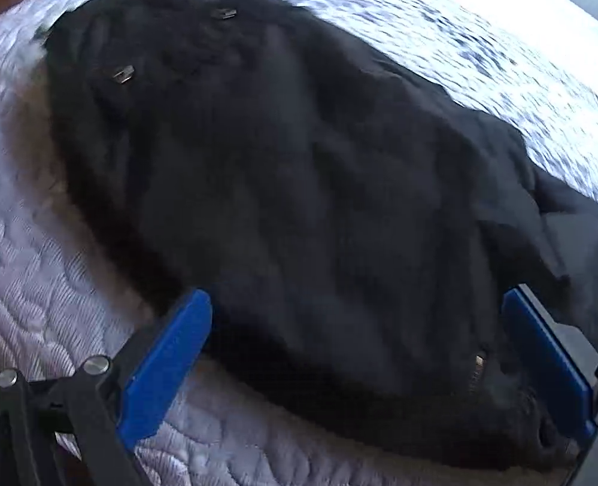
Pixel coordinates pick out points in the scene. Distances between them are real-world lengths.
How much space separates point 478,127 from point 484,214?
3.36 inches

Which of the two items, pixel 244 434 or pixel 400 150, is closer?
pixel 244 434

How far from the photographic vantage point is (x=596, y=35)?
2.676ft

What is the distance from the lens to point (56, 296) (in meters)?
0.156

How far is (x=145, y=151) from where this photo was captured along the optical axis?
168 mm

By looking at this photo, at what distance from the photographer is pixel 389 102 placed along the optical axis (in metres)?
0.196

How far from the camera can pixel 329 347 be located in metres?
0.149

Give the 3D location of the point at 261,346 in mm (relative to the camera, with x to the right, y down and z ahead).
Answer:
(-17, 44, 150)

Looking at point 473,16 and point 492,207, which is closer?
point 492,207

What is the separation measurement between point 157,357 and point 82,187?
13.1cm

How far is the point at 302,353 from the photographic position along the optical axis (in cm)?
14.7

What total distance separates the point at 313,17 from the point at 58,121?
18.3 cm

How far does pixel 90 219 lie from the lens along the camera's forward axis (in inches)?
6.79

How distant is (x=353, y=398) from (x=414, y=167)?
11.7 centimetres

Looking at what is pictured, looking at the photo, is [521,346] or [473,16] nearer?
[521,346]

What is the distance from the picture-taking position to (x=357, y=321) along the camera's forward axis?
15.3 cm

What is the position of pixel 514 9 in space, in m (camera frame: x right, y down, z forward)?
(0.503, -0.550, 0.633)
